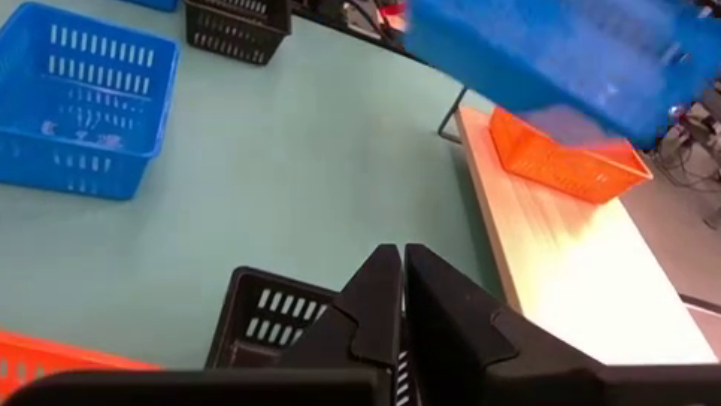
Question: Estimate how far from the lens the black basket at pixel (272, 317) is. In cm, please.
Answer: Around 28.2 cm

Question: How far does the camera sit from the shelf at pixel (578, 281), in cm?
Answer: Around 39.7 cm

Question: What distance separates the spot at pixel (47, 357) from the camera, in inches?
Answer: Around 7.7 in

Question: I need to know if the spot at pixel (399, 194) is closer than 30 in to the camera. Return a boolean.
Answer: True

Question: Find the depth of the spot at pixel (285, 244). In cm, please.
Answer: Around 36.2 cm

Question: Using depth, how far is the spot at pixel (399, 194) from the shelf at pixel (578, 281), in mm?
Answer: Around 169 mm

